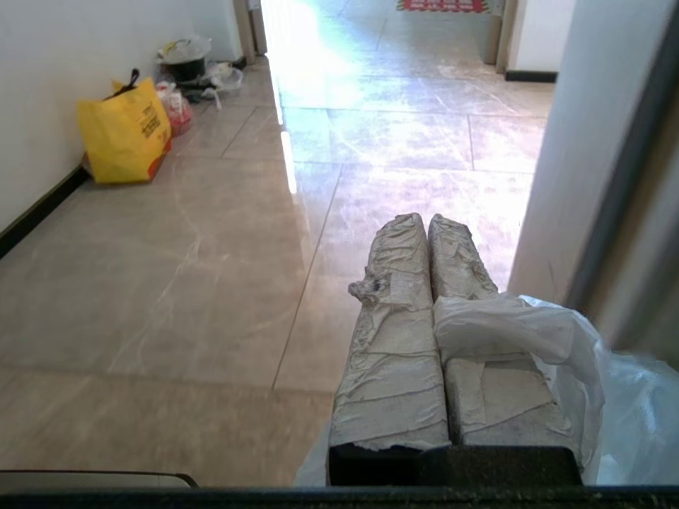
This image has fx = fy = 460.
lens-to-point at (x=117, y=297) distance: 1.09 metres
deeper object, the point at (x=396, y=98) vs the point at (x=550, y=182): the point at (x=396, y=98)
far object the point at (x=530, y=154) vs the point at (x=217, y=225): the point at (x=530, y=154)
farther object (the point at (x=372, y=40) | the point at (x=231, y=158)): the point at (x=372, y=40)
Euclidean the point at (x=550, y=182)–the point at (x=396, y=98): 1.56 metres
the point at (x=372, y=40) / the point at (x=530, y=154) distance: 1.39 metres
